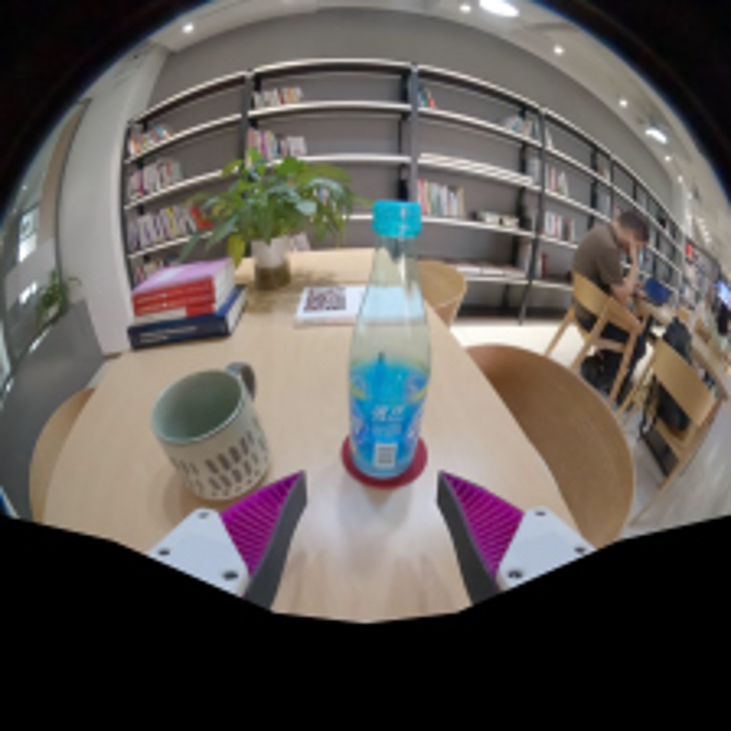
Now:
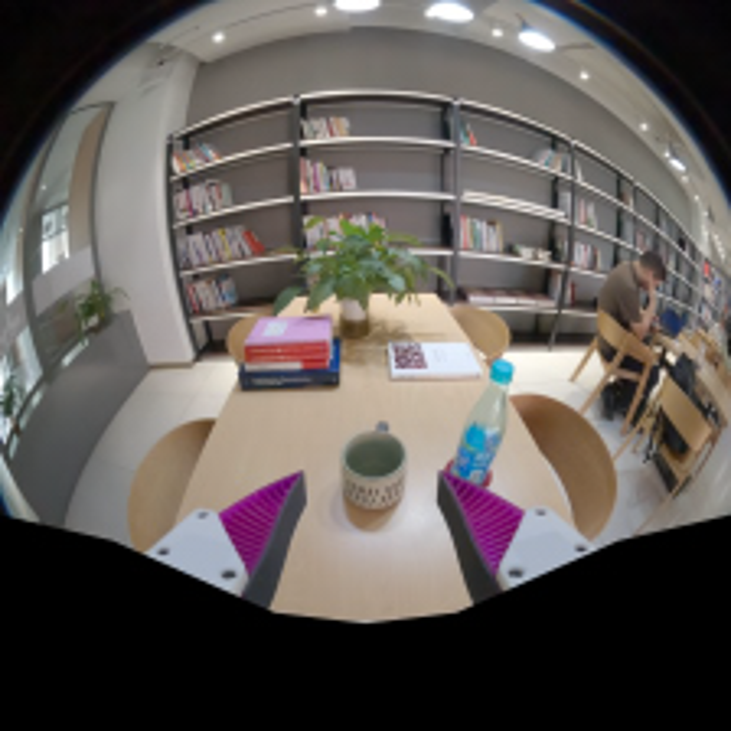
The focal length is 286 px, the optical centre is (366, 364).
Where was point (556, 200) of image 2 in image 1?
[524, 167]
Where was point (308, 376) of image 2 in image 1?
[193, 325]
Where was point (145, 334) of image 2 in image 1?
[98, 322]
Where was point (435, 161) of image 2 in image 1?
[393, 127]
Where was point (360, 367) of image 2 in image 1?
[264, 315]
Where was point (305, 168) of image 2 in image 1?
[253, 137]
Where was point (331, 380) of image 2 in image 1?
[219, 328]
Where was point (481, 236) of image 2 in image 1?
[440, 201]
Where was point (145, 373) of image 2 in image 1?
[99, 364]
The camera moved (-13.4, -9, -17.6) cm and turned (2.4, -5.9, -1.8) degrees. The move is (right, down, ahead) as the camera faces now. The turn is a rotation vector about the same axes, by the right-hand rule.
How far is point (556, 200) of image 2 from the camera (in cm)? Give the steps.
Match in image 1: (524, 167)
Lens distortion: too large to triangulate
Estimated depth ≈ 176.6 cm
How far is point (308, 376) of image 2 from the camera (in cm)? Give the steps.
Match in image 1: (193, 325)
Lens distortion: too large to triangulate
Estimated depth ≈ 66.6 cm
